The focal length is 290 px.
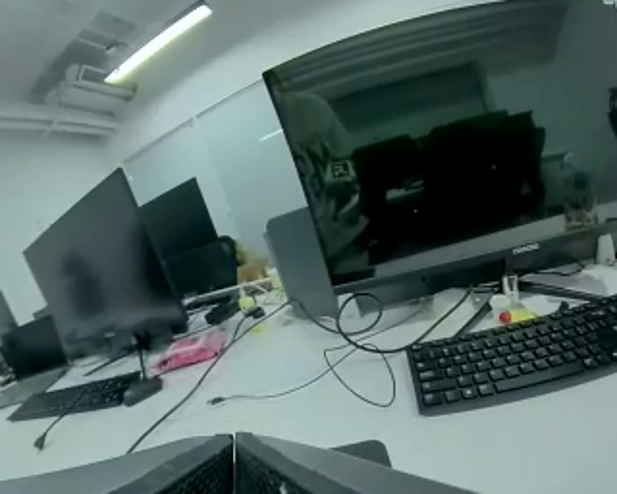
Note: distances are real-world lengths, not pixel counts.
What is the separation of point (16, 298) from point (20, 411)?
2341 mm

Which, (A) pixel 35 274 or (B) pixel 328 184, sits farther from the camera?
(A) pixel 35 274

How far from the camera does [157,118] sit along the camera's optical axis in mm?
3095

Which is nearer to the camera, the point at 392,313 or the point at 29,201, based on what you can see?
the point at 392,313

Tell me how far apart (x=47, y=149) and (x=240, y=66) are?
93.54 inches

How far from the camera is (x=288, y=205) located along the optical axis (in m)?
3.074

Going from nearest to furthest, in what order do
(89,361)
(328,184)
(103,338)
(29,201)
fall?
(328,184) < (103,338) < (89,361) < (29,201)

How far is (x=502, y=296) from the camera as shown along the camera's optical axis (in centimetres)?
45.4

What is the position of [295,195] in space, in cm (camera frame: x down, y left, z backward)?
(-52.5, 11.9, -304.5)

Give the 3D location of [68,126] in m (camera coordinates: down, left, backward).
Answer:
(-1.508, 2.590, -2.543)

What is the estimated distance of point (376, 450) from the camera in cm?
26.2

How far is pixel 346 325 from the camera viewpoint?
58.9cm

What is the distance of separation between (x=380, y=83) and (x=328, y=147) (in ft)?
0.381

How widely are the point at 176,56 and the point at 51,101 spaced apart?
4.927 feet

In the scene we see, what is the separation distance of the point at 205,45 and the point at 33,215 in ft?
8.545

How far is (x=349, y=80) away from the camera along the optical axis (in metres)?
0.408

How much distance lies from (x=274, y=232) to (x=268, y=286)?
0.511m

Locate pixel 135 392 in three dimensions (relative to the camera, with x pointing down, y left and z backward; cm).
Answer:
(28.8, 33.6, -46.4)

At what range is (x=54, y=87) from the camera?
2307 mm

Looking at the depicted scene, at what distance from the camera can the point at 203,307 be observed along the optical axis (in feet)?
3.357

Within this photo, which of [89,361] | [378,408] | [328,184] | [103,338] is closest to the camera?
[378,408]

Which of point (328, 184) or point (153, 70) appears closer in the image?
point (328, 184)

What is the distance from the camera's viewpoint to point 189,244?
962 mm
